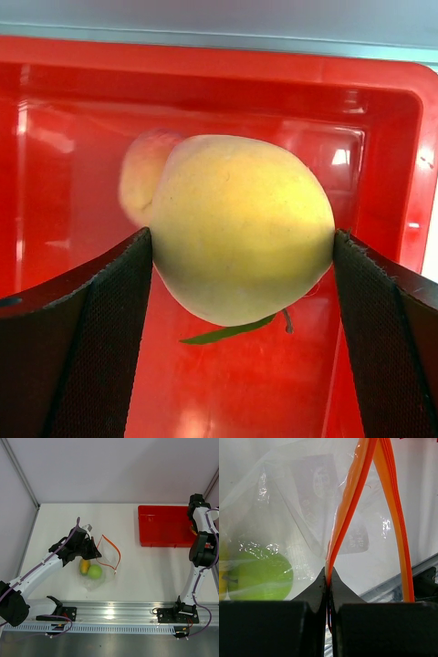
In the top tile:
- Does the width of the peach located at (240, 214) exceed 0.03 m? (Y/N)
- Y
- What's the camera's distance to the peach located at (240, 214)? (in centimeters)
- 11.8 cm
